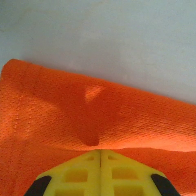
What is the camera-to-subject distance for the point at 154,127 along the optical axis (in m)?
0.090

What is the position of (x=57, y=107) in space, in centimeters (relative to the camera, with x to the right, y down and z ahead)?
(-2.3, 0.5, 9.1)

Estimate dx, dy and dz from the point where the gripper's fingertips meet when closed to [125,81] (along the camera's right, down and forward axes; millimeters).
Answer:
(16, -45, 8)

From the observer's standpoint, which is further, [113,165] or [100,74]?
[100,74]

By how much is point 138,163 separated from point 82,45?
7.1 cm

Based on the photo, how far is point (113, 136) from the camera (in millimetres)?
90

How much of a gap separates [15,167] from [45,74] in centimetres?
5.9

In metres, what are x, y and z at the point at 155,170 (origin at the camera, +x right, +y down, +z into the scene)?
(0.024, 0.030, 0.066)

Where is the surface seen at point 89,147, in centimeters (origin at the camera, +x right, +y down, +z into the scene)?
(-0.5, 2.9, 9.3)

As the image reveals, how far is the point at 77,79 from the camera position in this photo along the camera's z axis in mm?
92

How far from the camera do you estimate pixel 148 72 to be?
10.0 centimetres

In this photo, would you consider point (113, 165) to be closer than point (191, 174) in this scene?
Yes

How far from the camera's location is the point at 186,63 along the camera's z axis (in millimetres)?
99

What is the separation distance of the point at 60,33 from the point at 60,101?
0.040 metres

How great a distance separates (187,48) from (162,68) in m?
0.019

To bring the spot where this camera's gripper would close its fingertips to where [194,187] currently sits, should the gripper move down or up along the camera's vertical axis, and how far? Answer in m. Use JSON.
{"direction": "down", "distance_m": 0.024}

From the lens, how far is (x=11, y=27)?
92mm

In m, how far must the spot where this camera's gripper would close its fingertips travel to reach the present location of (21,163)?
0.048

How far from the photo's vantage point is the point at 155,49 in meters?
0.097

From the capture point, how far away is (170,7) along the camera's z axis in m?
0.091

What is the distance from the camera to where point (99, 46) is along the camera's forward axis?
0.096 metres

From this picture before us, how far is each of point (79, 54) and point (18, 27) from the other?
3.8 cm

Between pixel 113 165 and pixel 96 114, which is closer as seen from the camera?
pixel 113 165

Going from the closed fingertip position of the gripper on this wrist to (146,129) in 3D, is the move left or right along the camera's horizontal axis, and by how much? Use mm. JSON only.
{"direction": "right", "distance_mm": 26}
